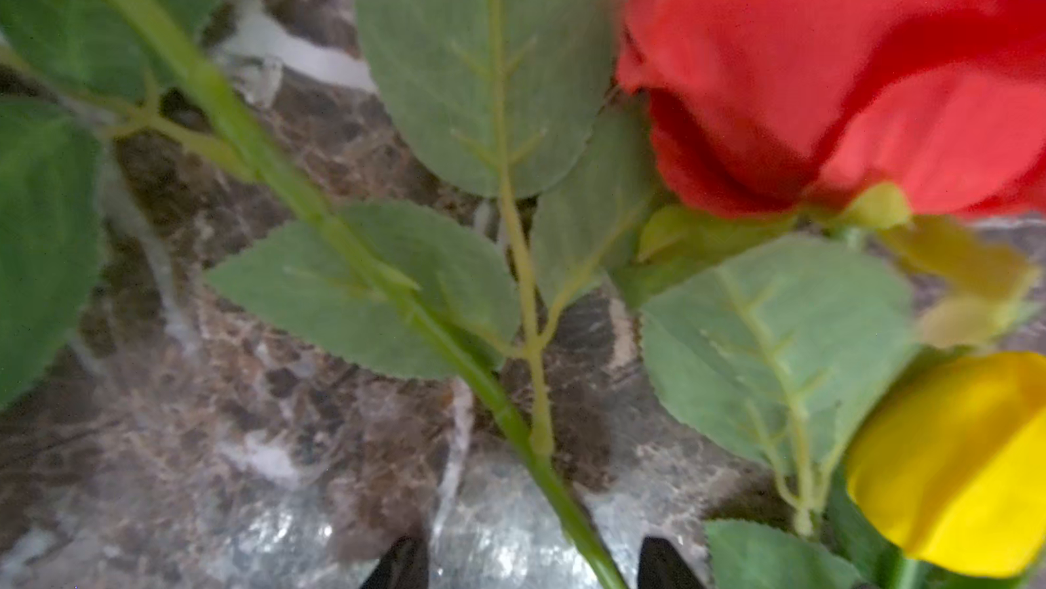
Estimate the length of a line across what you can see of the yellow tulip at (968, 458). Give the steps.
Real span: about 4.5 cm
Edges: (910, 557), (1031, 353)
Span in pixels = sqrt((1031 - 910)^2 + (557 - 353)^2) = 237 px
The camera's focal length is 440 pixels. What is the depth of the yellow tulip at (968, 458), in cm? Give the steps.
Depth = focal length * real span / span in pixels = 440 * 4.5 / 237 = 8.4 cm
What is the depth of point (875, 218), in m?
0.06
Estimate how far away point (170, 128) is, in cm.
6.6
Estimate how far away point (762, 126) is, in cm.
5.8
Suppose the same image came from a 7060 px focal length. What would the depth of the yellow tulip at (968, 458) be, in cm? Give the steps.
Depth = focal length * real span / span in pixels = 7060 * 4.5 / 237 = 134.1 cm
